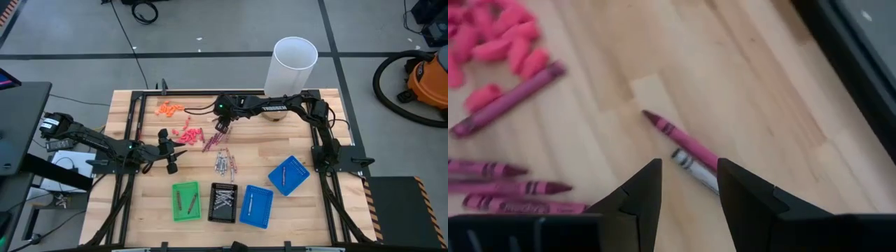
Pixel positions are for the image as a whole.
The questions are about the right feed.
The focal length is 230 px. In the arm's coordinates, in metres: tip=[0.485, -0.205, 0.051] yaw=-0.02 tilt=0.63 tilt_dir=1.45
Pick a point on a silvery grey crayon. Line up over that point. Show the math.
Silvery grey crayon: at (692, 168)
Where the gripper would land: (681, 172)
Error right in the image: about 0.007 m
Error up in the image: about 0.003 m
Image right, in the arm's axes = (cos(yaw), sin(yaw)) = (cos(-0.02), sin(-0.02)) = (1.000, -0.020)
Image up, in the arm's axes = (-sin(yaw), cos(yaw)) = (0.020, 1.000)
Move = error right * image right + error up * image up = 0.007 * (1.000, -0.020) + 0.003 * (0.020, 1.000) = (0.007, 0.003) m
Target = tip + move = (0.485, -0.205) + (0.007, 0.003) = (0.492, -0.202) m
Length of the move = sqrt(0.007^2 + 0.003^2) = 0.008 m
Already lined up (within 0.02 m)? 0.008 < 0.02, so yes
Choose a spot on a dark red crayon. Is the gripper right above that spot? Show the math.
Dark red crayon: at (679, 138)
Where the gripper would land: (681, 172)
Error right in the image: about -0.002 m
Error up in the image: about 0.022 m
Image right, in the arm's axes = (cos(yaw), sin(yaw)) = (cos(-0.02), sin(-0.02)) = (1.000, -0.020)
Image up, in the arm's axes = (-sin(yaw), cos(yaw)) = (0.020, 1.000)
Move = error right * image right + error up * image up = -0.002 * (1.000, -0.020) + 0.022 * (0.020, 1.000) = (-0.002, 0.022) m
Target = tip + move = (0.485, -0.205) + (-0.002, 0.022) = (0.483, -0.183) m
Length of the move = sqrt((-0.002)^2 + 0.022^2) = 0.022 m
Lined up (within 0.02 m)? 0.022 >= 0.02, so no
